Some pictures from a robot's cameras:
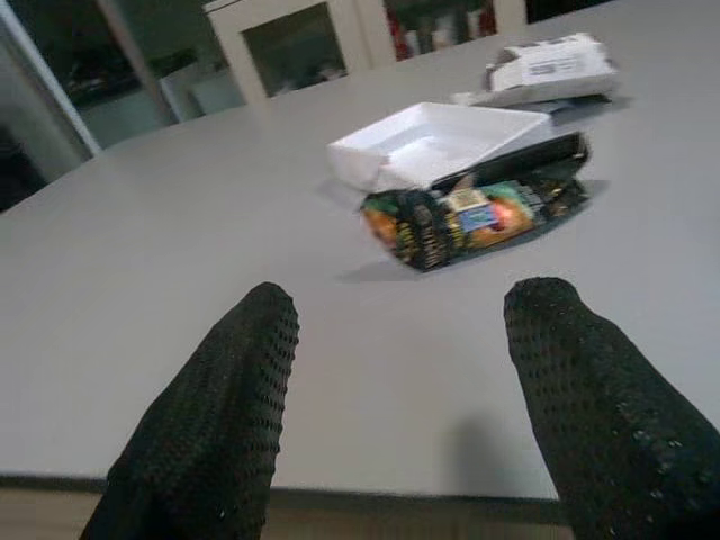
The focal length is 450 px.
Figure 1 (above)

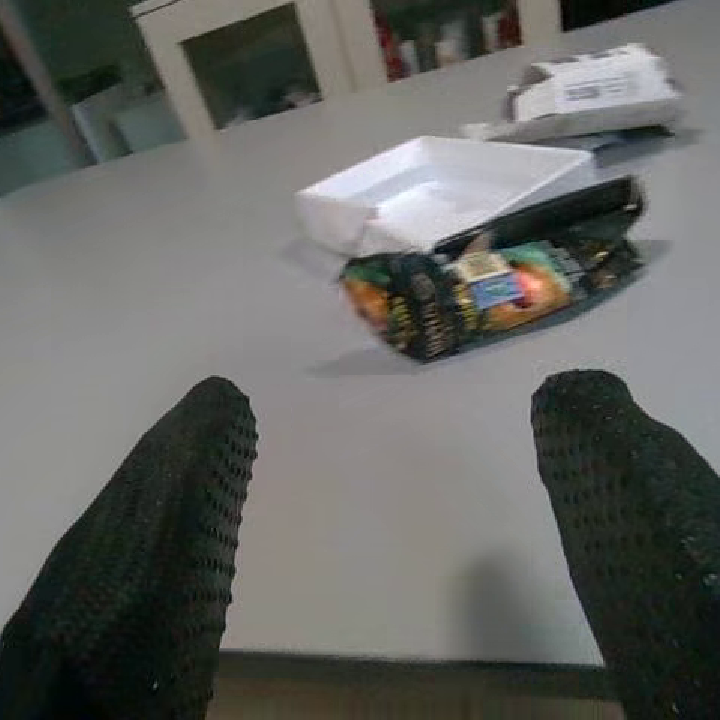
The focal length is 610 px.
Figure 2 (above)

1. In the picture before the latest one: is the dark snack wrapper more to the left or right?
right
